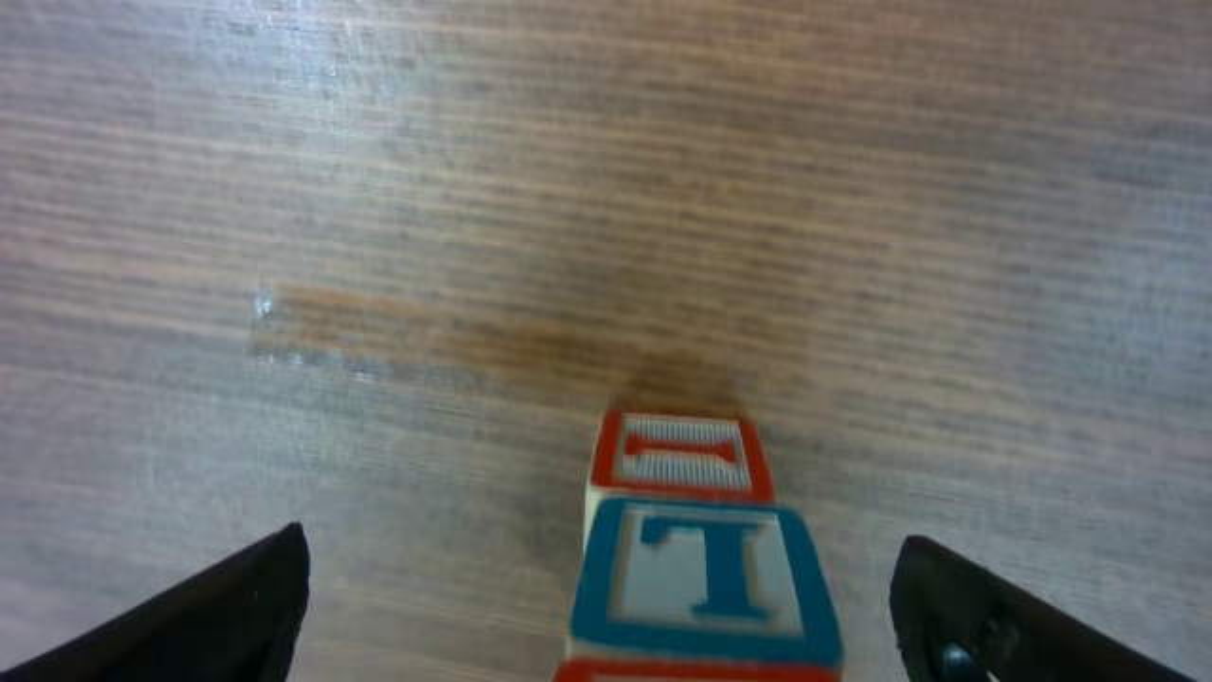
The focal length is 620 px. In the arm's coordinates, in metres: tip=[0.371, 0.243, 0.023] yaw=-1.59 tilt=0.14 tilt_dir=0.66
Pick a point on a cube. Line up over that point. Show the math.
Cube: pixel (701, 588)
Spot straight below the gripper: (615, 455)
Error right in the picture: about 0.014 m
Error up in the picture: about 0.009 m, ignoring height (the point only appears below the landing spot because of the viewpoint)
Picture right, in the arm's axes = (cos(yaw), sin(yaw)) = (cos(-1.59), sin(-1.59)) = (-0.019, -1.000)
Picture up, in the arm's axes = (-sin(yaw), cos(yaw)) = (1.000, -0.019)
Move = error right * picture right + error up * picture up = 0.014 * (-0.019, -1.000) + 0.009 * (1.000, -0.019) = (0.009, -0.014) m
Goal = tip + move = (0.371, 0.243) + (0.009, -0.014) = (0.380, 0.229) m
Length of the move = sqrt(0.009^2 + (-0.014)^2) = 0.017 m
Lined up already (within 0.02 m)? 0.017 < 0.02, so yes
